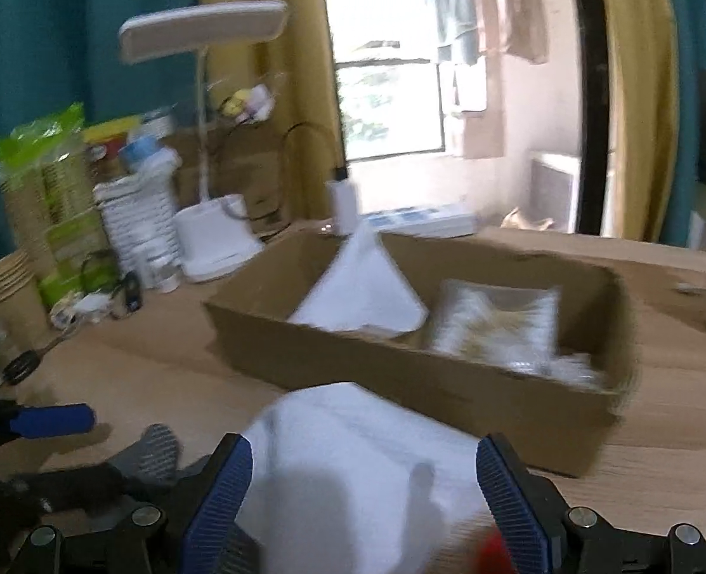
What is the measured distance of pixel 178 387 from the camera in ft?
0.914

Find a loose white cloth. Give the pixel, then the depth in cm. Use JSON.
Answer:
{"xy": [364, 491], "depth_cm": 12.9}

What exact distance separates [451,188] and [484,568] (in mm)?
2493

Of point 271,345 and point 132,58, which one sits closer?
point 271,345

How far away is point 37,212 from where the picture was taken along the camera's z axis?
0.373m

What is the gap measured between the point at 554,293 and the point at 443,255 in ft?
0.288

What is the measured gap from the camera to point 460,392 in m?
0.170

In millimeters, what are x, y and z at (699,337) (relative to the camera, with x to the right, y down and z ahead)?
(297, 32, 236)

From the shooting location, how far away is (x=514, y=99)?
2146 millimetres

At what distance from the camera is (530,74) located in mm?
2026

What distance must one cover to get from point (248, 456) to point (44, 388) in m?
0.337

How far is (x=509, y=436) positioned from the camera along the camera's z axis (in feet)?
0.561

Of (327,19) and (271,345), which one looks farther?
(327,19)

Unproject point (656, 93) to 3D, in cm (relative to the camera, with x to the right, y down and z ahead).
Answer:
(71.6, -49.9, 64.4)

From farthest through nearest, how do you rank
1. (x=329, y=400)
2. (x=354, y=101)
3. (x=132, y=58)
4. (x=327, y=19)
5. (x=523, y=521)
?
(x=354, y=101), (x=327, y=19), (x=132, y=58), (x=329, y=400), (x=523, y=521)

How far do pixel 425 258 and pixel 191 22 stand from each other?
28.7 cm

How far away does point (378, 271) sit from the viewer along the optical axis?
0.287 m

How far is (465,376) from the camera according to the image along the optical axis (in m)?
0.162
